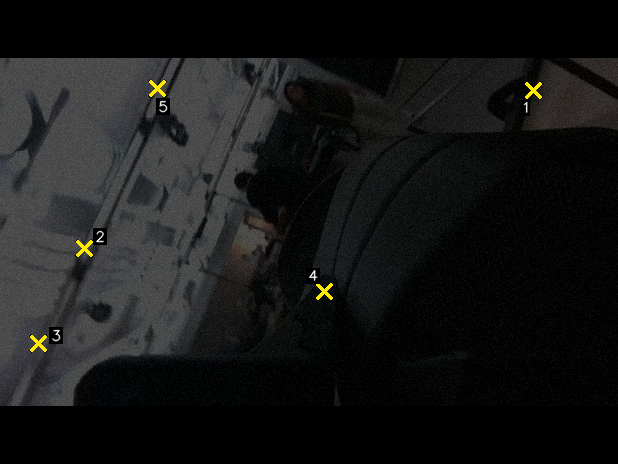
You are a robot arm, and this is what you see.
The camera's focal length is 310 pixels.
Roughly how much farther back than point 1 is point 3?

1.76 metres

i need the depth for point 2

2.36 metres

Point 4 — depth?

0.09 metres

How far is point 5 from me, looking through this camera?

2.50 metres

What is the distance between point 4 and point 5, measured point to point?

2.96 metres

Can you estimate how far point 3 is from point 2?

0.74 metres

